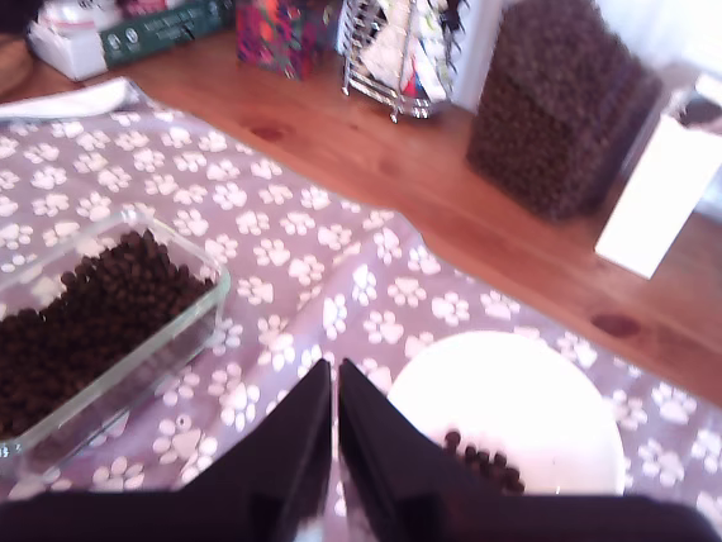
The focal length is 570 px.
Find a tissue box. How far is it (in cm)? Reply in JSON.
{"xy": [284, 32], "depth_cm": 71.1}
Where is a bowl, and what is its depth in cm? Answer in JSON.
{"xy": [514, 398], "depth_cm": 34.9}
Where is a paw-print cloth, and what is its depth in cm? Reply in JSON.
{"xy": [337, 279], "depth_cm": 46.7}
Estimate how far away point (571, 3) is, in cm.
53.2
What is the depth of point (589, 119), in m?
0.509
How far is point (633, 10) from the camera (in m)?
0.536
